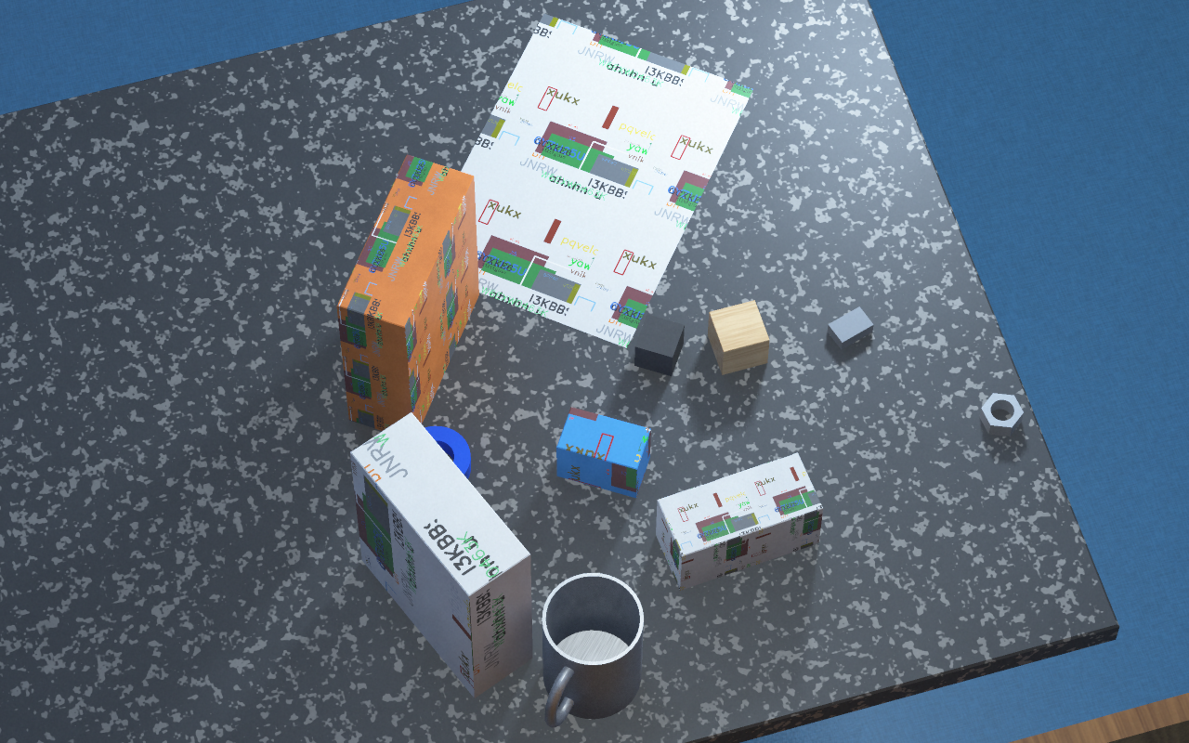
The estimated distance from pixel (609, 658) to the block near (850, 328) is 43cm.
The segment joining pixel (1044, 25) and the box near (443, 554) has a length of 181cm.
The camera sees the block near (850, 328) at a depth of 334cm.
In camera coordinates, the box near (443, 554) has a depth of 302cm.
